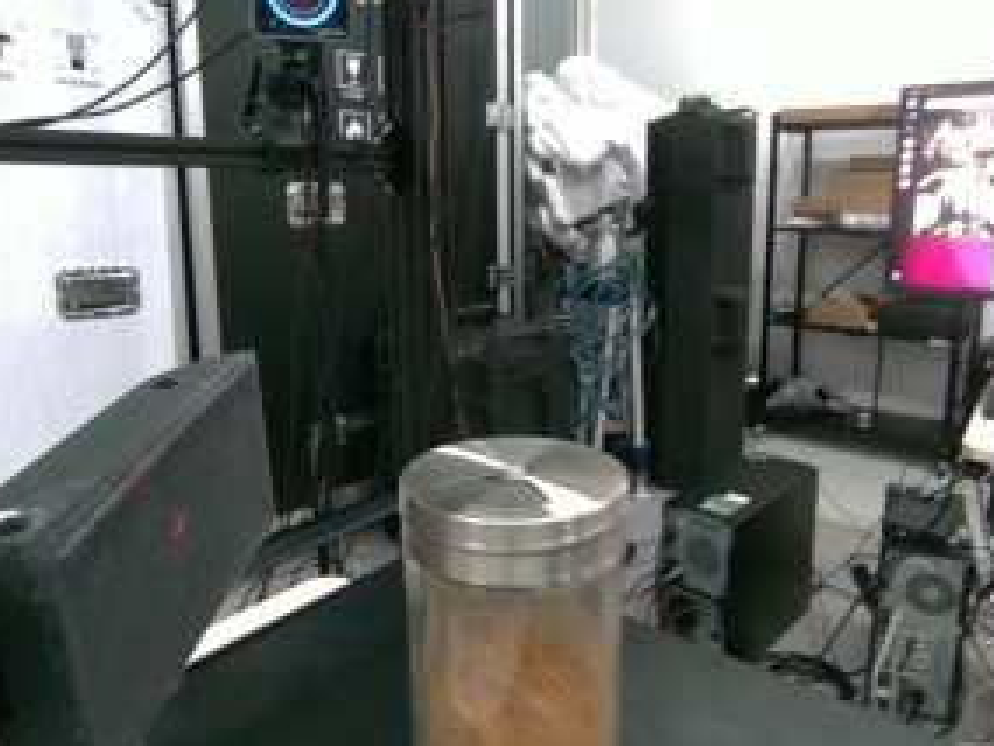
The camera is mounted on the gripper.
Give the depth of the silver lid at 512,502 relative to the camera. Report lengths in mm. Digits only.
153
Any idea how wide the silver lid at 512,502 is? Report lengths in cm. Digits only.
4.5
